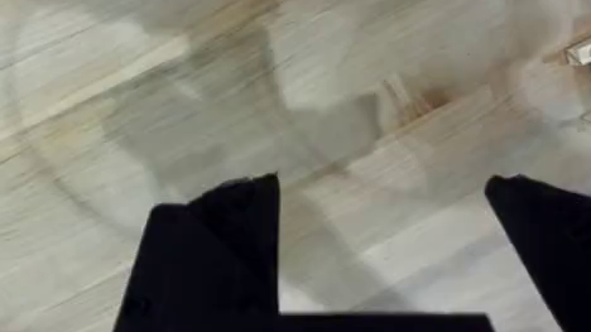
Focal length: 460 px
Straight-line distance, the surface at (49, 216) to the surface at (47, 78)? (Unit: cm) Just the number.
=> 10.9
From the surface at (67, 285), how far is the surface at (75, 241)? (Unit: cm) Just the number.
=> 3.9
Compute the depth of the surface at (47, 78) in camera coordinates. (Unit: cm) Just the number.
=> 33.9
Find the depth of the surface at (75, 294). (Unit: cm) Just the number.
=> 38.1
